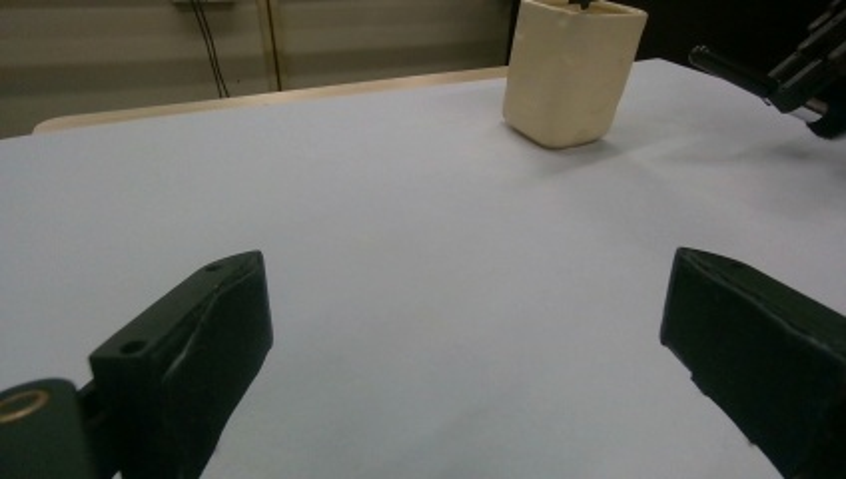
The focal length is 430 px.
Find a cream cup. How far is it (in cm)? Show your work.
Pixel: (567, 68)
Endpoints: (511, 57), (625, 86)
Apparent size = sqrt((625 - 511)^2 + (86 - 57)^2) = 118 px
Physical size: about 9.8 cm
Distance from the camera = focal length * physical size / apparent size = 430 * 9.8 / 118 = 35.7 cm
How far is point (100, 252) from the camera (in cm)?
23.7
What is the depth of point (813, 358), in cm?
6.2
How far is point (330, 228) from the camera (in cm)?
26.8
